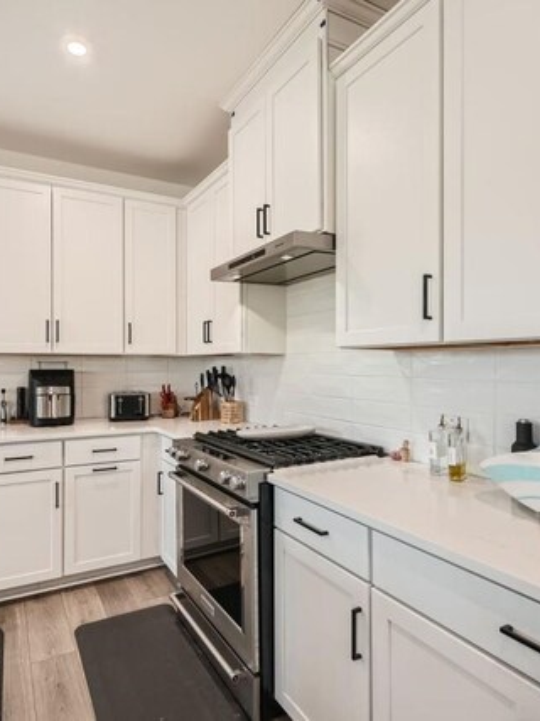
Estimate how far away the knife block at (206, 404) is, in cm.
311.7
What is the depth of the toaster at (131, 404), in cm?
302.1
